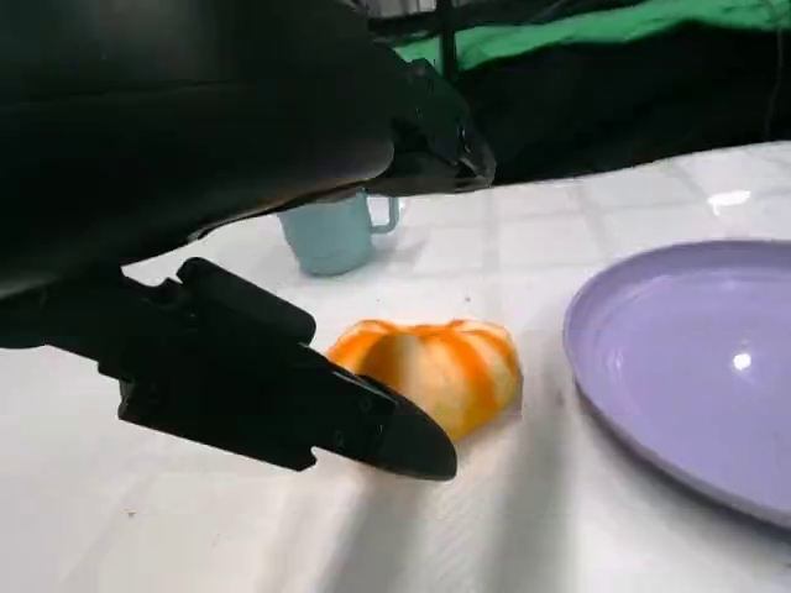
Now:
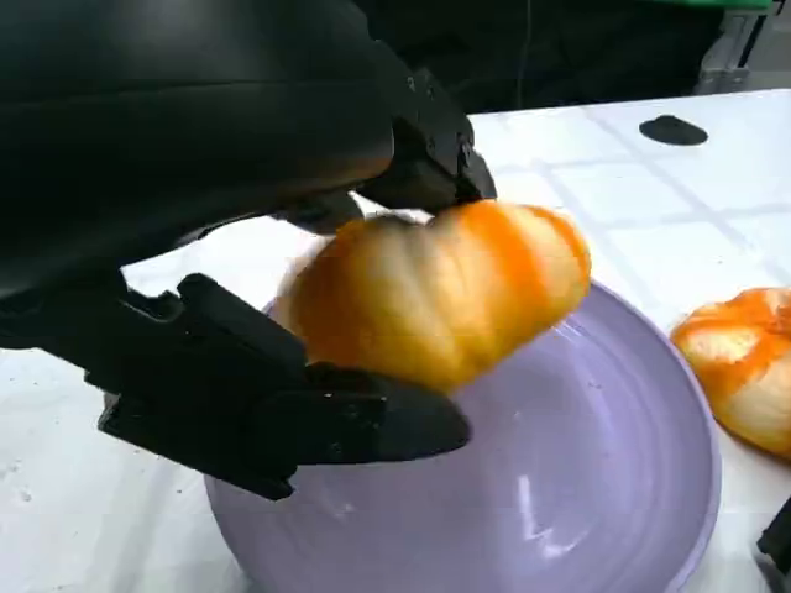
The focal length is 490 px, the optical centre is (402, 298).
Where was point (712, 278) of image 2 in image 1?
out of view
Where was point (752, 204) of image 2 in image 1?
out of view
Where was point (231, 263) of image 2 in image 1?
[532, 265]
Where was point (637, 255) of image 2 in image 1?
out of view
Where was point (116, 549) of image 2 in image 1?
[496, 447]
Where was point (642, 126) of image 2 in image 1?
out of view
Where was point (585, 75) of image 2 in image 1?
out of view
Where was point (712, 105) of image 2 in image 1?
out of view
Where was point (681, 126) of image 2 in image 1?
out of view
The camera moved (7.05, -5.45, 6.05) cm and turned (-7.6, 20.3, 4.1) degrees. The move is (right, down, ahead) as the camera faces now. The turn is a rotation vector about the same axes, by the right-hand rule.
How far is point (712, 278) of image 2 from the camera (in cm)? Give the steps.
Same point in image 1: out of view, so can't triangulate
Depth ≈ 28.5 cm
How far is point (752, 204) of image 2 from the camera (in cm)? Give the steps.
Same point in image 1: out of view, so can't triangulate
Depth ≈ 34.6 cm
